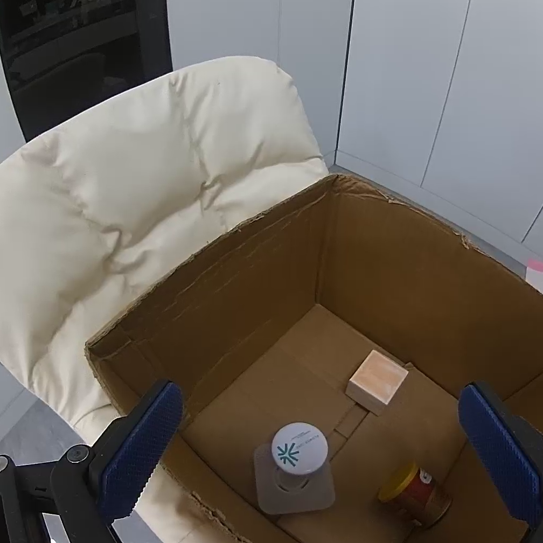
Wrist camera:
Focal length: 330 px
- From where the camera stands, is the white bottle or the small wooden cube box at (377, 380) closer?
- The white bottle
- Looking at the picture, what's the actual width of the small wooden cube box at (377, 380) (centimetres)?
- Approximately 5.2 cm
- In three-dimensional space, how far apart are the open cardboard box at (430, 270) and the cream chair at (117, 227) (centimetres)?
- Approximately 33.7 cm
